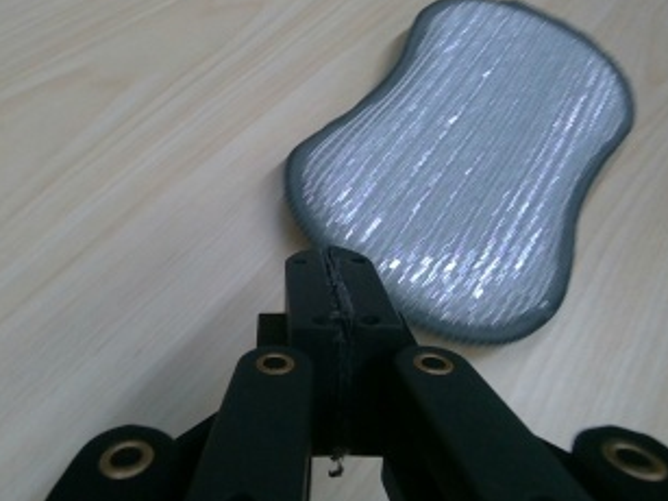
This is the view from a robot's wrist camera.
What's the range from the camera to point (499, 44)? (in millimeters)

209 millimeters

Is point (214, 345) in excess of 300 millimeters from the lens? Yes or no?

No

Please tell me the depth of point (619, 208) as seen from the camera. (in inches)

7.9 inches

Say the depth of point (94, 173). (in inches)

6.2 inches

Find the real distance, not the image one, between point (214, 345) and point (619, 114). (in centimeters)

18.4 centimeters

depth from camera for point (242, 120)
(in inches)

7.2 inches

